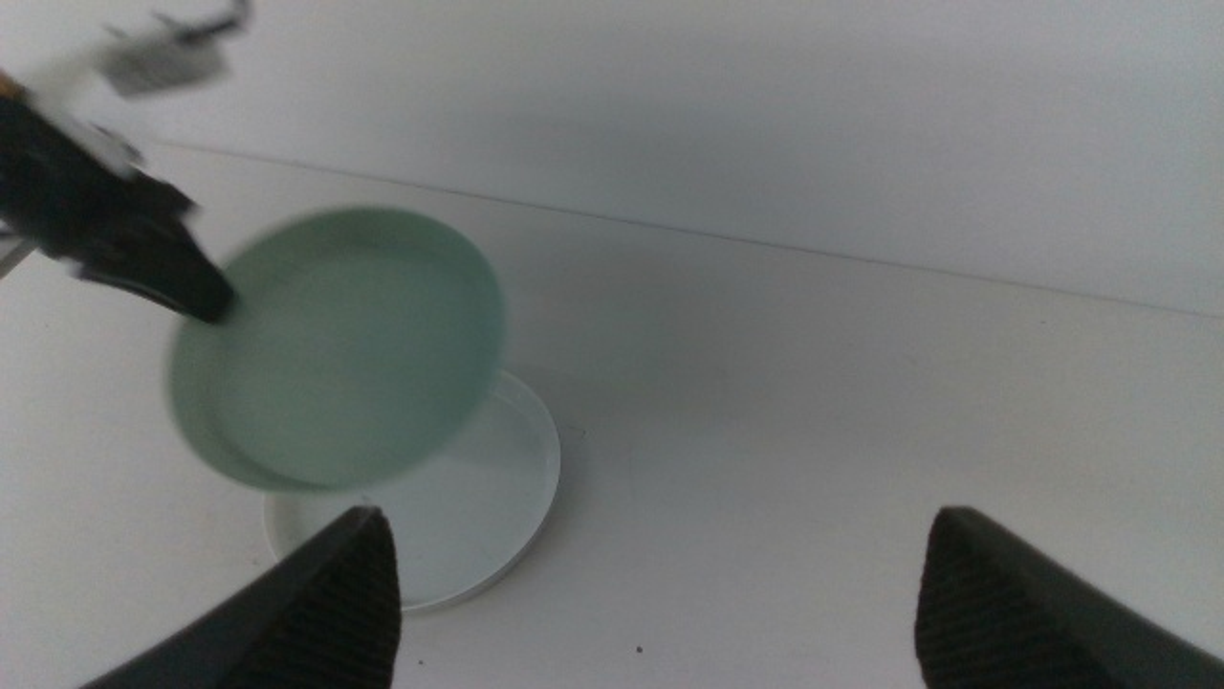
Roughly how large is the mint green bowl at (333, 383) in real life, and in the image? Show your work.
Physical size ≈ 18.0 cm
Edges: (168, 373), (503, 325)
Size in the image = √((503 − 168)² + (373 − 325)²) = 338 px
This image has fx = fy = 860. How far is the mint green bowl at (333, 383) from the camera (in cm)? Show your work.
Distance from the camera = focal length × physical size ÷ size in the image = 860 × 18.0 ÷ 338 = 45.8 cm
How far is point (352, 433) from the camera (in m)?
0.460
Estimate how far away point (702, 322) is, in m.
0.643
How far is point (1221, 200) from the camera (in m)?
0.552
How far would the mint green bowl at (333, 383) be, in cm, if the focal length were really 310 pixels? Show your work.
Distance from the camera = focal length × physical size ÷ size in the image = 310 × 18.0 ÷ 338 = 16.5 cm
